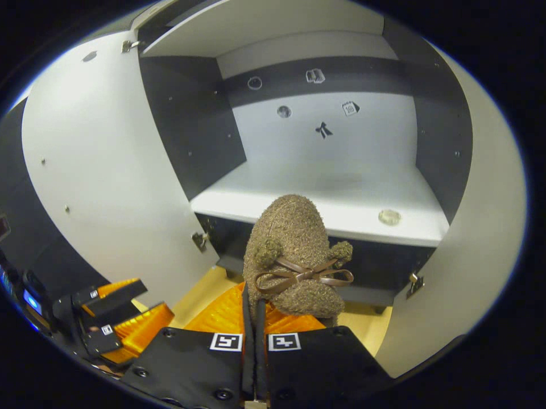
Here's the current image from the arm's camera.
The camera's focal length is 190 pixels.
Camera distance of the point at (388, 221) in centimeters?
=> The depth is 21.6 cm.
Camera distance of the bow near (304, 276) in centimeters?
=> The depth is 10.5 cm.
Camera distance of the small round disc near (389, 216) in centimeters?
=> The depth is 22.3 cm.
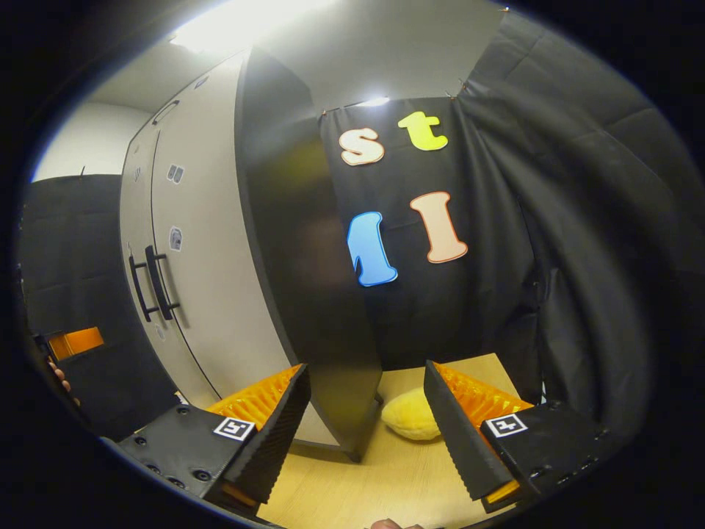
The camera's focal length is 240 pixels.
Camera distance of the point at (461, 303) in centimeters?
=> The depth is 84.3 cm.
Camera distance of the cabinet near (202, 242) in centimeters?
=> The depth is 26.6 cm.
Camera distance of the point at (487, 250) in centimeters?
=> The depth is 82.4 cm.
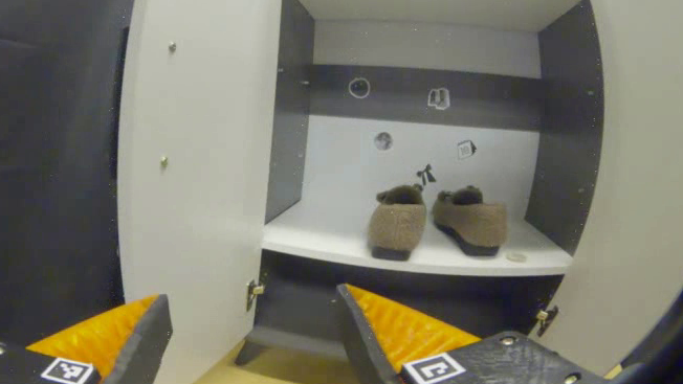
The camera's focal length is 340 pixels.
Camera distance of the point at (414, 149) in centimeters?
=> The depth is 73.4 cm.
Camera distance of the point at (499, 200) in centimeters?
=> The depth is 73.7 cm.
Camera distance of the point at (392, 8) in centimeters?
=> The depth is 59.7 cm.
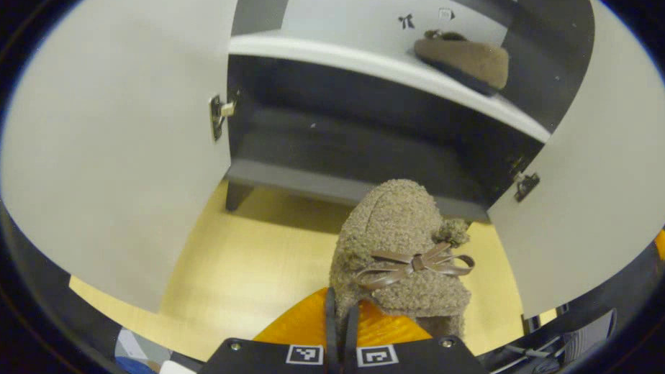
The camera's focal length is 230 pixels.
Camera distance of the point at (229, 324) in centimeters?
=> The depth is 21.5 cm.
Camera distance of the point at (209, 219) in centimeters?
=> The depth is 30.9 cm.
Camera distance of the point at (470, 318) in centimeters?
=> The depth is 25.0 cm.
